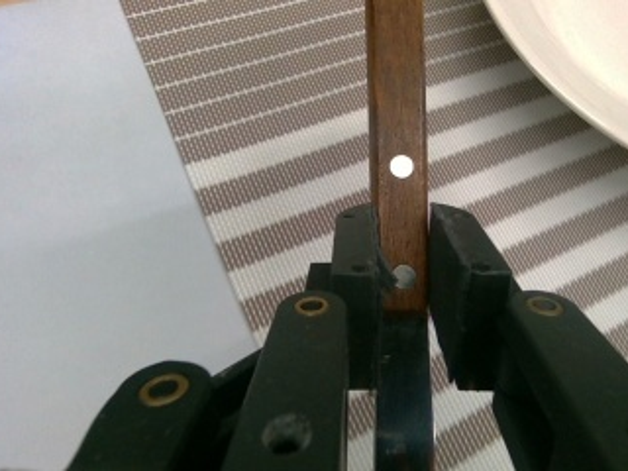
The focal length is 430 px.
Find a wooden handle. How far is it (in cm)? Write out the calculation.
Pixel: (395, 97)
Opposite edges: (371, 158), (424, 157)
Size in pixels = √((424 - 371)² + (158 - 157)²) = 53 px
True size ≈ 1.2 cm
Distance from the camera = focal length · true size / size in pixels = 430 · 1.2 / 53 = 9.7 cm
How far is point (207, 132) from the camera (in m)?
0.168
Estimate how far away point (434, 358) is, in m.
0.149
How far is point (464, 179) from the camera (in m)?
0.177
